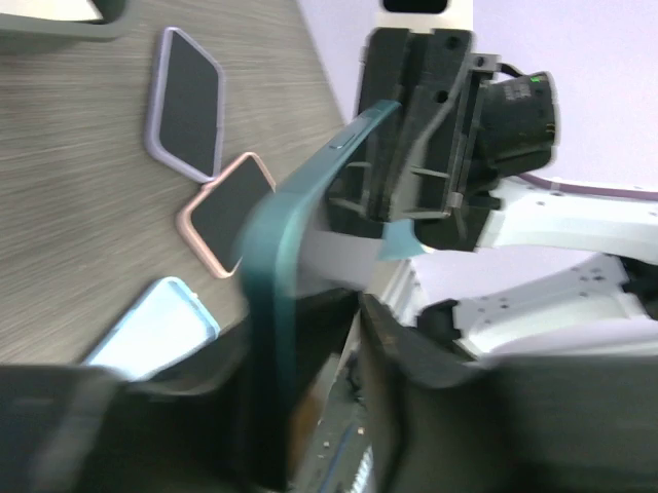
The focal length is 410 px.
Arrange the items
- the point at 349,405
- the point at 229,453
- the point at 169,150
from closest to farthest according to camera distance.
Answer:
the point at 229,453
the point at 169,150
the point at 349,405

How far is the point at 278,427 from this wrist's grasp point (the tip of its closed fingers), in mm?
73

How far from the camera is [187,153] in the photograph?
0.367 m

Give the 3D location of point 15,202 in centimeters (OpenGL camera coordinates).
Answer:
(-19.3, 2.8, -24.5)

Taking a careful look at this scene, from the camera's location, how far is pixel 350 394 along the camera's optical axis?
51.9 cm

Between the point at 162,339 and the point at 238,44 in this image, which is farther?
the point at 238,44

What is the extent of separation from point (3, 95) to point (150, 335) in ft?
0.605

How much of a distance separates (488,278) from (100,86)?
750mm

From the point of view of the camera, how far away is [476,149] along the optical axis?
1.010 feet

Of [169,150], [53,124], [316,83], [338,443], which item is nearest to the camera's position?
[53,124]

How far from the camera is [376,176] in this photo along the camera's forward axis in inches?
6.99

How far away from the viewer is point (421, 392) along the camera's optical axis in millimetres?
62

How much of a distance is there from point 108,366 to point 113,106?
20.5 cm

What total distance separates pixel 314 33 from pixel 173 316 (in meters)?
0.639

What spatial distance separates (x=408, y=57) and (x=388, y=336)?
18.3 centimetres

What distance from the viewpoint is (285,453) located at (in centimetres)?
8.2

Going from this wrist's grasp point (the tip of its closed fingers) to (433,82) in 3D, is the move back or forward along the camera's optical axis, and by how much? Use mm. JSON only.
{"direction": "forward", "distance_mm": 59}

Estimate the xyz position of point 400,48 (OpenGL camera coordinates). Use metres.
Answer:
(0.038, 0.109, -0.219)

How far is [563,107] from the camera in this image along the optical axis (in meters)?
0.656

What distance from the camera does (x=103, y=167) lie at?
302 mm

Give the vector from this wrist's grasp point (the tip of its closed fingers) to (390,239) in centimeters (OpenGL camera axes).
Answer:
(10.0, 3.3, -50.5)

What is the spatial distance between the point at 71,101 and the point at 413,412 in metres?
0.334

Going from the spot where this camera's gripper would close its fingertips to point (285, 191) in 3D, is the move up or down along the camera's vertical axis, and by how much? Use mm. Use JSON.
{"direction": "up", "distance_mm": 29}

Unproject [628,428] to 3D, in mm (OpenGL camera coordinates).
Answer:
(23, -14, -31)

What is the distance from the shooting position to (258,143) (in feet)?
1.621

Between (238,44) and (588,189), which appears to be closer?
(588,189)

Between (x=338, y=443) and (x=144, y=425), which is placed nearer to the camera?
(x=144, y=425)
